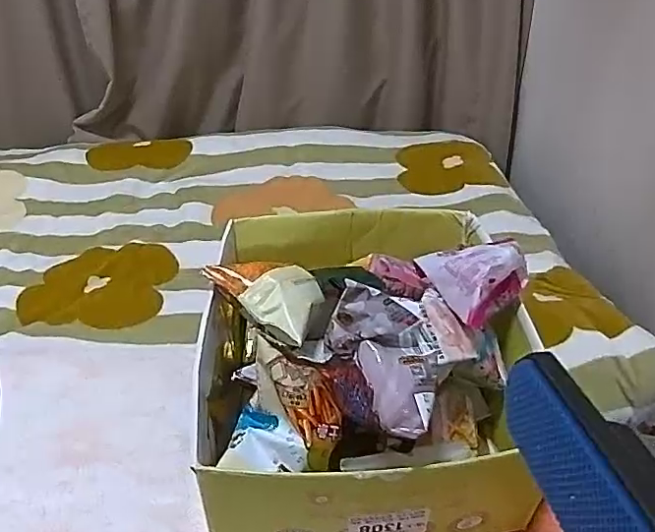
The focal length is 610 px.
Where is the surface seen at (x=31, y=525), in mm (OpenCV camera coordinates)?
(-243, 234, 443)

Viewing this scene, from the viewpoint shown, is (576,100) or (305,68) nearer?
(576,100)

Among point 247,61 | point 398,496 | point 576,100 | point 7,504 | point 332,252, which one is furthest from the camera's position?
point 247,61

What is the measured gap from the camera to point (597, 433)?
9.9cm

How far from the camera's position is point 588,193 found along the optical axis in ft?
4.24

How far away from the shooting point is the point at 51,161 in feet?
4.56

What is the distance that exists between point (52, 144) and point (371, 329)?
1576 mm

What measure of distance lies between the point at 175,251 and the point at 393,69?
34.78 inches

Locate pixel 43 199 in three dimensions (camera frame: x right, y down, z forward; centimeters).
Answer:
(-64.9, -14.4, 127.5)

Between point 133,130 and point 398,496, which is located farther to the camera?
point 133,130

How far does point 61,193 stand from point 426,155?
0.88 meters

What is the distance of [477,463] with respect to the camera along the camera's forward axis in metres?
0.38

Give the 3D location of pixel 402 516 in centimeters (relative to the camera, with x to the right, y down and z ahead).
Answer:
(5.8, 18.1, 40.8)

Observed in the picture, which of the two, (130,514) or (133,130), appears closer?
(130,514)

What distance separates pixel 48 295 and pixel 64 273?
0.223 ft

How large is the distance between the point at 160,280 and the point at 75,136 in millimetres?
791

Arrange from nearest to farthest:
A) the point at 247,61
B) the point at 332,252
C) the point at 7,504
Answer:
the point at 7,504 < the point at 332,252 < the point at 247,61

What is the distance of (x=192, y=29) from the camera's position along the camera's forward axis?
58.13 inches

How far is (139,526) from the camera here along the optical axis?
18.06 inches

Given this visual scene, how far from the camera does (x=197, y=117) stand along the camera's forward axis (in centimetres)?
168.0

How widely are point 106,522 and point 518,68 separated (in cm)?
151.5

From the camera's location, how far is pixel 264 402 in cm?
43.5

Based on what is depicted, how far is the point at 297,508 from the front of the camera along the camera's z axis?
0.39 meters
